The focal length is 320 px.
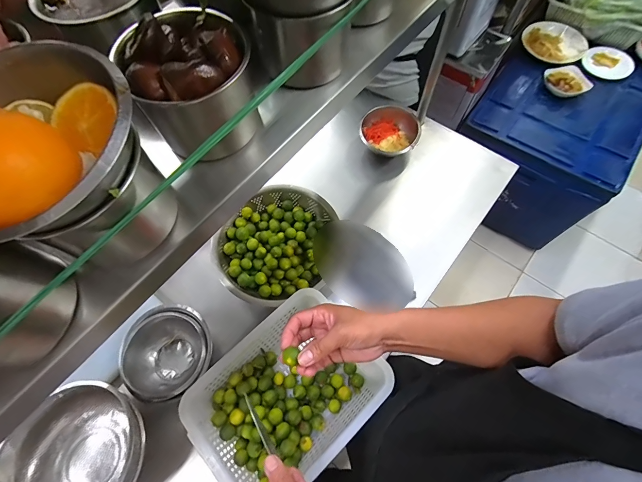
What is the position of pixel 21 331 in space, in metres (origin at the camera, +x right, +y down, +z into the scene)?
(-0.248, 0.075, 0.264)

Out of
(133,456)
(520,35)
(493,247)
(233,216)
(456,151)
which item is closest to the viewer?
(133,456)

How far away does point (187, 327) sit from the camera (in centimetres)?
62.7

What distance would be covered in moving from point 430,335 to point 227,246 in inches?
17.78

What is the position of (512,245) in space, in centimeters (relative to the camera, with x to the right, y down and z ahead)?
(98.3, 2.4, 164.5)

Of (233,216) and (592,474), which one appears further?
(233,216)

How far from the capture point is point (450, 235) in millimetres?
1004

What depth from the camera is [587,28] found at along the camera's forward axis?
136.9 cm

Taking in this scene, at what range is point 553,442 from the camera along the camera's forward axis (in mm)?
237

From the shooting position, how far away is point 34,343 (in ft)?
0.899

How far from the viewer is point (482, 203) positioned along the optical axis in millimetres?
882

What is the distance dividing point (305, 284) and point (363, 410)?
0.836 feet

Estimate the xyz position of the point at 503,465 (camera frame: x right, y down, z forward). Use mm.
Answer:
(146, 179, 256)

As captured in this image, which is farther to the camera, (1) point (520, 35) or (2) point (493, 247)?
(2) point (493, 247)

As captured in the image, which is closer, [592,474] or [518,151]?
[592,474]

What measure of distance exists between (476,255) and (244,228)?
1.354m

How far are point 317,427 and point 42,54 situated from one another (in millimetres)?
623

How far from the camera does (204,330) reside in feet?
2.028

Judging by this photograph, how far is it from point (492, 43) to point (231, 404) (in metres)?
1.451

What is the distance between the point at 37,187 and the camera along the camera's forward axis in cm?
19.7

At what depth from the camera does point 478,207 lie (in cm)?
89.6

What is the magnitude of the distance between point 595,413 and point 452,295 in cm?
152.6

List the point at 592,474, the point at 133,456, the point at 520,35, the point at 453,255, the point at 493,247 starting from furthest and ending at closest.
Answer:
the point at 493,247 → the point at 520,35 → the point at 453,255 → the point at 133,456 → the point at 592,474
